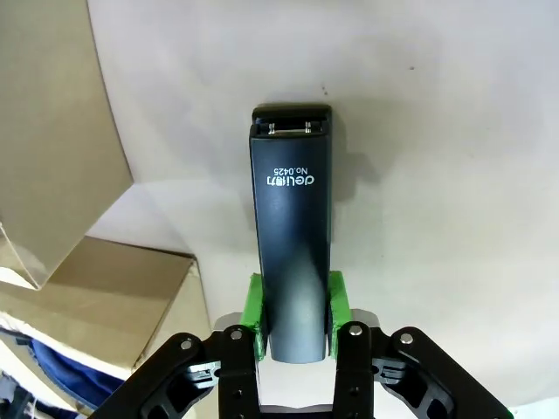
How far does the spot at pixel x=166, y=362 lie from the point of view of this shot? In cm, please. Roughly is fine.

around 9 cm

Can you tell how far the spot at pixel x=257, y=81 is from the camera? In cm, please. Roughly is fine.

around 13 cm

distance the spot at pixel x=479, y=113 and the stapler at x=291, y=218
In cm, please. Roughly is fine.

around 9 cm

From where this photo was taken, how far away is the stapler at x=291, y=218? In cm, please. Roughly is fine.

around 11 cm

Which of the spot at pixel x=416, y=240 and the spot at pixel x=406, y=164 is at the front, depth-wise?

the spot at pixel x=406, y=164

